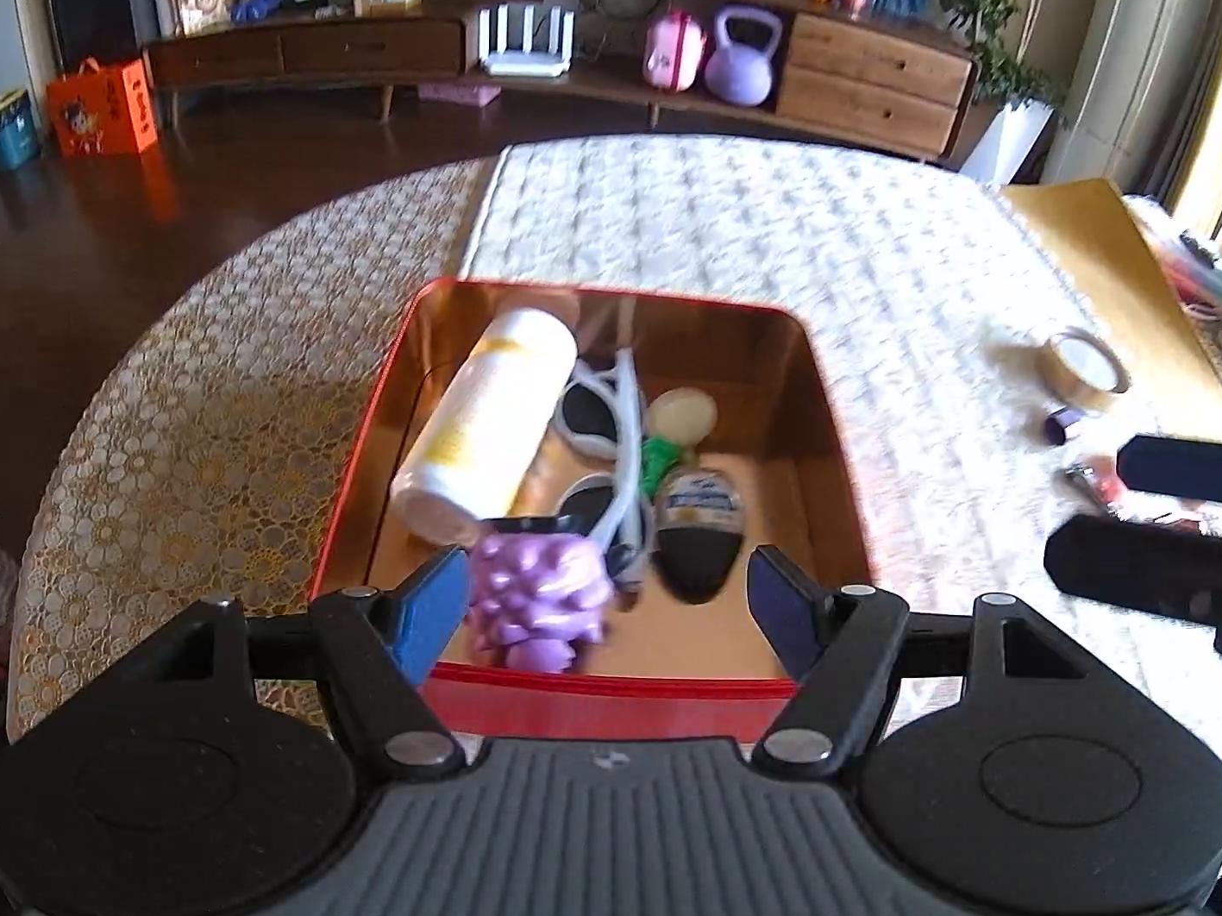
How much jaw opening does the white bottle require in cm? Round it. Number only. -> 4
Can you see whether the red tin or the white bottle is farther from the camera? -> white bottle
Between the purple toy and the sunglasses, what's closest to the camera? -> purple toy
